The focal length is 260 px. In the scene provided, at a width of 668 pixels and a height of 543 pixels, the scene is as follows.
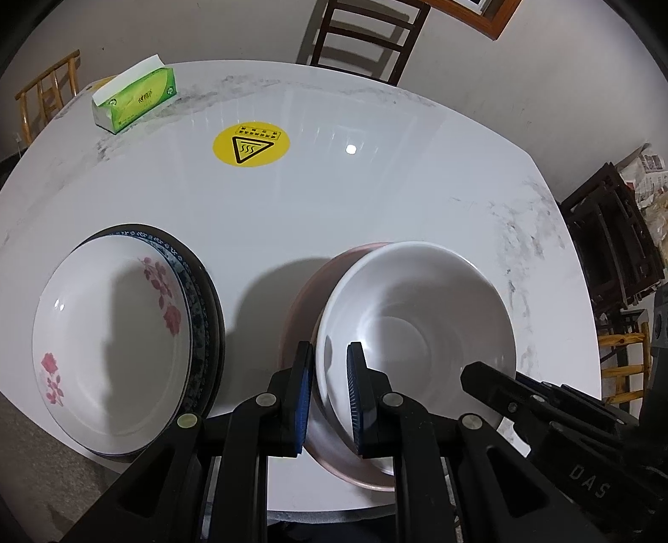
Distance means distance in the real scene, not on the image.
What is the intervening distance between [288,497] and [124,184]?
36.6cm

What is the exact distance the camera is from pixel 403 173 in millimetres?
329

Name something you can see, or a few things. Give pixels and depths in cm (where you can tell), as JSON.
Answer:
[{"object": "yellow warning sticker", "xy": [252, 145], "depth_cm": 28.9}, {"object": "pink plate", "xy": [307, 291]}, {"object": "blue-patterned plate", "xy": [197, 291], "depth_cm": 17.5}, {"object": "white bowl", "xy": [418, 325], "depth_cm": 16.6}, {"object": "green tissue box", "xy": [135, 99]}, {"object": "floral plate", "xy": [108, 346]}]

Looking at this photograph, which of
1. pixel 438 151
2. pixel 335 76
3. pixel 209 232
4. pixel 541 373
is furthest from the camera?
pixel 335 76

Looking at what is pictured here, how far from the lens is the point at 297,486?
0.15 m

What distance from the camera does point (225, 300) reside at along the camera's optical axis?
0.670ft

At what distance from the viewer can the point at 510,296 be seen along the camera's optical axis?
28.7 cm

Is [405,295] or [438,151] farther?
[438,151]

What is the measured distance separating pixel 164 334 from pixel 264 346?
0.08 m

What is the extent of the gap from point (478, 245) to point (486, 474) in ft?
1.05

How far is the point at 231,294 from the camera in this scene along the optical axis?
20.8 cm

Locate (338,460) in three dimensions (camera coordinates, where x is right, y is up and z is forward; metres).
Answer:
(0.002, -0.087, 0.098)

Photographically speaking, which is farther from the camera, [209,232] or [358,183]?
[358,183]

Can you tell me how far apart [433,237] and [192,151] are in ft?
1.03

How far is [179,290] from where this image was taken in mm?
160

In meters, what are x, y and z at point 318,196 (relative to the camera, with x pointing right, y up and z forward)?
(-0.017, 0.082, 0.274)

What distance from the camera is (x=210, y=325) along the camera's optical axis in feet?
0.55

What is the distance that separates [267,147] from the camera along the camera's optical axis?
292 millimetres
